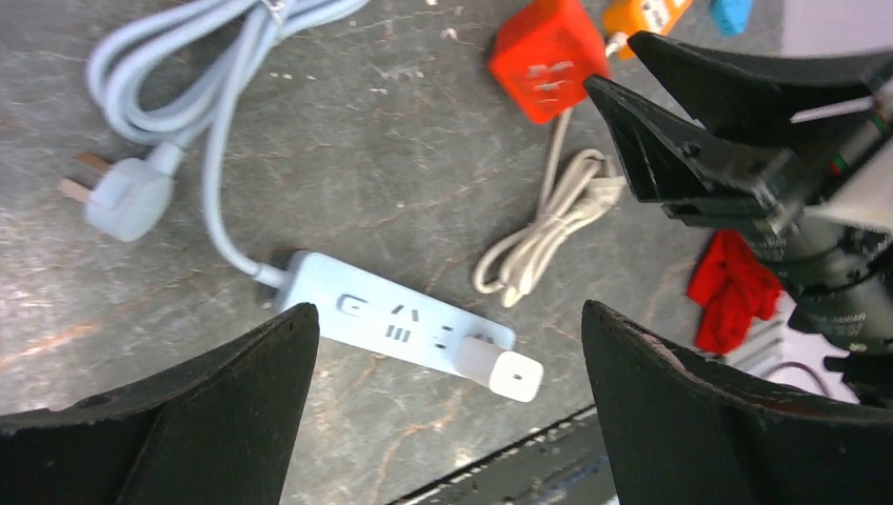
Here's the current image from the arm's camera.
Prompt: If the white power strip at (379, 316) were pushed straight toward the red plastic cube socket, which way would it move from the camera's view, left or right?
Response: Right

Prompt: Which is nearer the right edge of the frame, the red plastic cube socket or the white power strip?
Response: The red plastic cube socket

